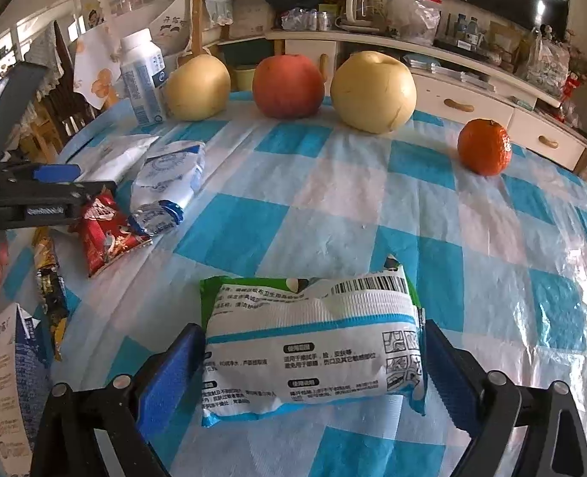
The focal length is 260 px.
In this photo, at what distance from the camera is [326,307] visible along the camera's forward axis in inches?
3.48

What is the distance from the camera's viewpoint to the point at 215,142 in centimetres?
22.9

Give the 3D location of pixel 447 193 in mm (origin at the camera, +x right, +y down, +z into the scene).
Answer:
(112, -34, 166)

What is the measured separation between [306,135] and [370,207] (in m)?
0.10

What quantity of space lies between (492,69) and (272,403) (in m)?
1.33

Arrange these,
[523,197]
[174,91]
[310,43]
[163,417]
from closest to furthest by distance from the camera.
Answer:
1. [163,417]
2. [523,197]
3. [174,91]
4. [310,43]

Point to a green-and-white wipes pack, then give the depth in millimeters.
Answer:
[311,344], 80 millimeters

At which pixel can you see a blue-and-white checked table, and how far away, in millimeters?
(353, 191), 170 millimeters

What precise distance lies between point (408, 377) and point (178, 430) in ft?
0.32

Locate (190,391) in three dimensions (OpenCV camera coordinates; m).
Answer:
(-0.048, 0.067, 0.097)

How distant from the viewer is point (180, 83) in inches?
9.00

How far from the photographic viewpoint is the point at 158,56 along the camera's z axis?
0.771 ft

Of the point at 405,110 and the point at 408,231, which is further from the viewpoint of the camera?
the point at 405,110

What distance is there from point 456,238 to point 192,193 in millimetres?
172

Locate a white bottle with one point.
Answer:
(141,80)

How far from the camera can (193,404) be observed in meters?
0.09

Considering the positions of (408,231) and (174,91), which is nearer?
(408,231)

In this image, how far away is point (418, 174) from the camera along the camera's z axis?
181 mm

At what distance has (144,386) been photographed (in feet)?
0.20

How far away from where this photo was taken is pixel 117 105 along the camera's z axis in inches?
13.79
